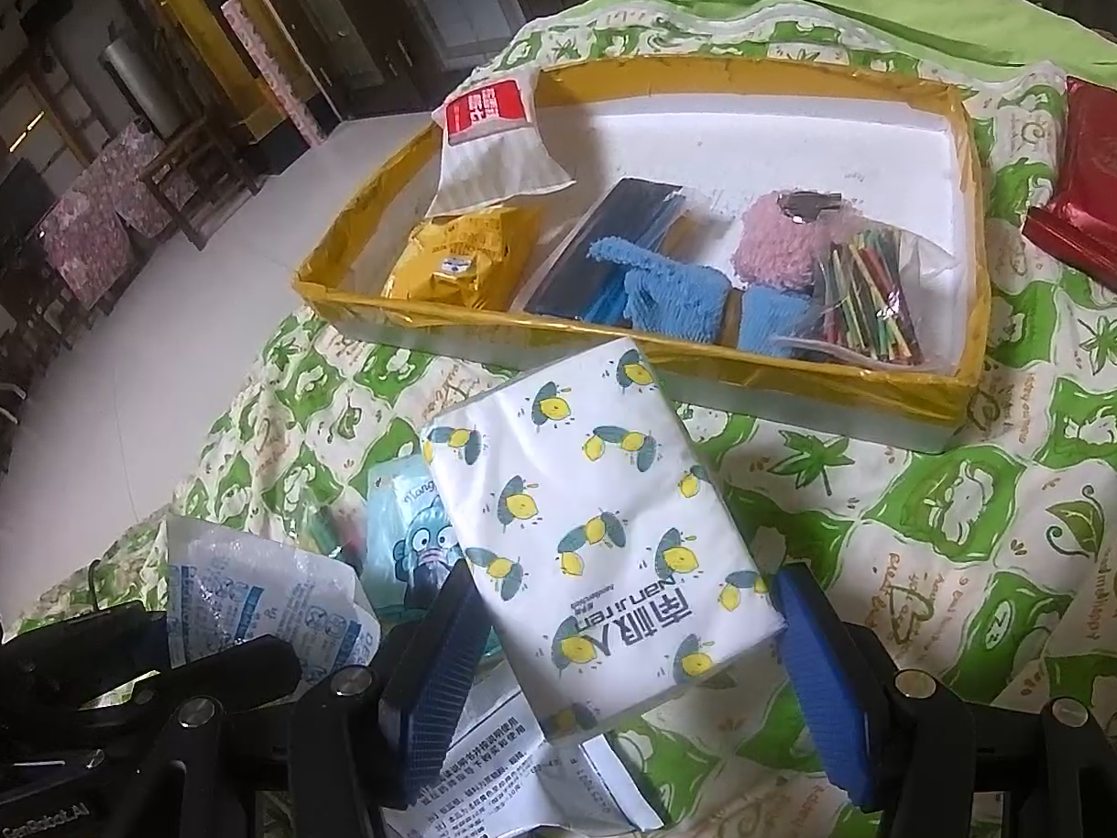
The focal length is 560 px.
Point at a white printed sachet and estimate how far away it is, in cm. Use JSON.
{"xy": [618, 582], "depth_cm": 10.5}
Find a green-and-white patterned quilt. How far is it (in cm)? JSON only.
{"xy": [1112, 416], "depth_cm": 13.4}
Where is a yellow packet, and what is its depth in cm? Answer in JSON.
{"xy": [465, 259], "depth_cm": 23.1}
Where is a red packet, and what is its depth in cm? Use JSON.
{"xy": [1087, 226], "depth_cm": 16.3}
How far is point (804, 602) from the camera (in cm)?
10.0
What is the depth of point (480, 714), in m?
0.142
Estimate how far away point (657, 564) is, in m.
0.107
